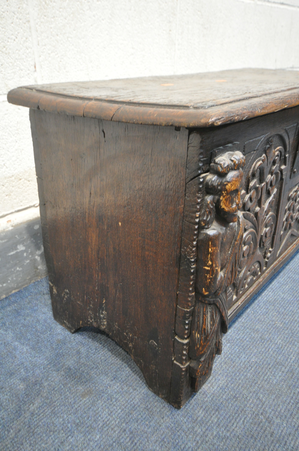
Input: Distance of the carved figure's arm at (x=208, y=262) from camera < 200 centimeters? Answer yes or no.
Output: yes
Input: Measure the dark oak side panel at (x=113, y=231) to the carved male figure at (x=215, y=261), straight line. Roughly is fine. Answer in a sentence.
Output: Measured in 3D, the distance from the dark oak side panel at (x=113, y=231) to the carved male figure at (x=215, y=261) is 21 centimeters.
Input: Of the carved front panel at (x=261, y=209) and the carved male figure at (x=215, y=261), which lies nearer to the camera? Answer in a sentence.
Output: Of the carved front panel at (x=261, y=209) and the carved male figure at (x=215, y=261), nearest the camera position is the carved male figure.
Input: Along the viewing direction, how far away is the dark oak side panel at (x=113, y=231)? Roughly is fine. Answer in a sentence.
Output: The depth of the dark oak side panel at (x=113, y=231) is 84 centimeters.
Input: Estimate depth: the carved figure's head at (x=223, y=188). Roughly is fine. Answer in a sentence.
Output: From the look of it, the carved figure's head at (x=223, y=188) is 69 centimeters from the camera.
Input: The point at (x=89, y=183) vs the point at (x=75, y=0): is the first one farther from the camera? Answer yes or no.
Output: no
